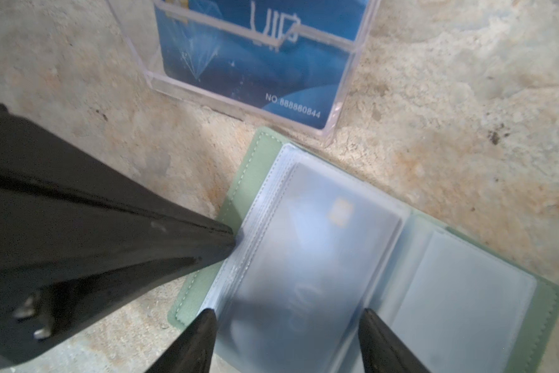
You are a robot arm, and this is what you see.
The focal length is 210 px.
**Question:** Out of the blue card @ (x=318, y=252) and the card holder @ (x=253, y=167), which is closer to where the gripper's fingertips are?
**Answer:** The blue card.

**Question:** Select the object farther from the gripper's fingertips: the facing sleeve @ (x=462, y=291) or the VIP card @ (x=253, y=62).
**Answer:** The VIP card.

